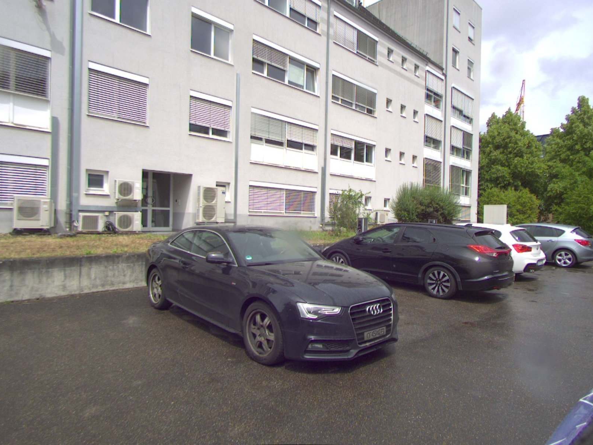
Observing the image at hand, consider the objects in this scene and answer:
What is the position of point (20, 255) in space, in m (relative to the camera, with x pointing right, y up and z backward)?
(-4.77, -0.55, -6.36)

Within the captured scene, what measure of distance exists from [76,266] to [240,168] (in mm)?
9522

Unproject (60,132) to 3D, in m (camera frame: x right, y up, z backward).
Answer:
(-7.07, 2.60, -11.00)

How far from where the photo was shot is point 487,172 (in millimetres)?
39818

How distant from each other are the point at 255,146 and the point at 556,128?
3785 cm

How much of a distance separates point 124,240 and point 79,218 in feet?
8.97

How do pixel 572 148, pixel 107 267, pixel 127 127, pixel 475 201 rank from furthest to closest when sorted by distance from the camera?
1. pixel 572 148
2. pixel 475 201
3. pixel 127 127
4. pixel 107 267

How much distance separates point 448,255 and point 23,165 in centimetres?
1147

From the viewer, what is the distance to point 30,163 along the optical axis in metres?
10.6

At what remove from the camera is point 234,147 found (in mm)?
15236

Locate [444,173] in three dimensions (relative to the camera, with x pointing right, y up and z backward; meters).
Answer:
(11.53, 3.67, -28.57)

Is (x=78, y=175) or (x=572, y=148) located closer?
(x=78, y=175)

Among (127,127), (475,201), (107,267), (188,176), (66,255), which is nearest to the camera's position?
(66,255)

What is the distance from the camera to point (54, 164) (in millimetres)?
10872

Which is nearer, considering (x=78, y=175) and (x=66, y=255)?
(x=66, y=255)

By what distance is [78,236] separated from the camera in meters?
10.5

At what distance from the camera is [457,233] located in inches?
287

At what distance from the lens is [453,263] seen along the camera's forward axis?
23.3 ft

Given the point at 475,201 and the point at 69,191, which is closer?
the point at 69,191

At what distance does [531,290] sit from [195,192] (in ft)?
36.6

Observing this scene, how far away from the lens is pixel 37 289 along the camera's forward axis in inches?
243

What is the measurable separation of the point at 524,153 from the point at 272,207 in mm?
34043

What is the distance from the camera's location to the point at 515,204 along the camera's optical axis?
27.1m
